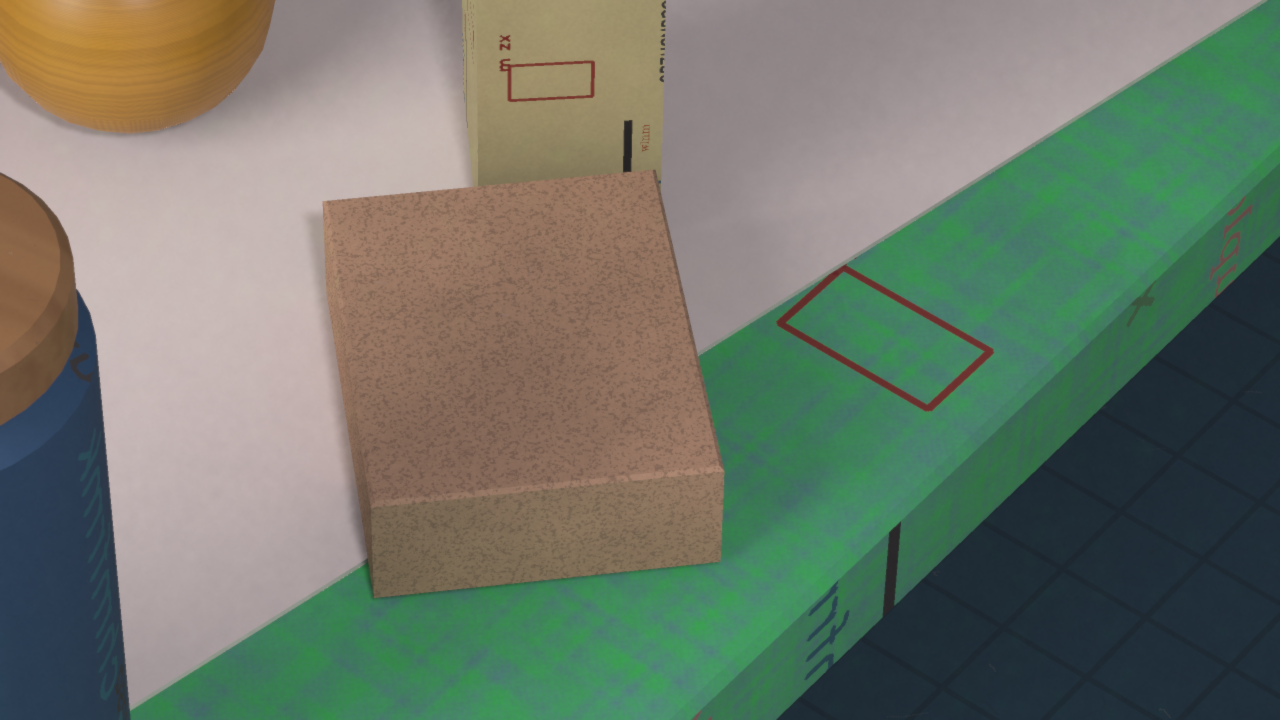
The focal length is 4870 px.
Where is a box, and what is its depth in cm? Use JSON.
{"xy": [520, 384], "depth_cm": 91.7}
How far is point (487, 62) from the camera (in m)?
0.95
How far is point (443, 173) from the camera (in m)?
1.00
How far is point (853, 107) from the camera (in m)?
1.01
